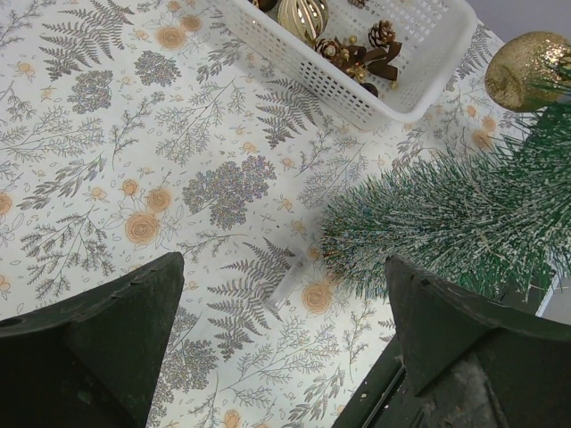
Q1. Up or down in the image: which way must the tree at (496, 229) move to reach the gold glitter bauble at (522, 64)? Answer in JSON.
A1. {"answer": "up"}

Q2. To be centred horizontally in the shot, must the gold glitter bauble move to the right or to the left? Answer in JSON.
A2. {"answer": "left"}

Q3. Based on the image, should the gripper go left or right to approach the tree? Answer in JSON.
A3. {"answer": "right"}

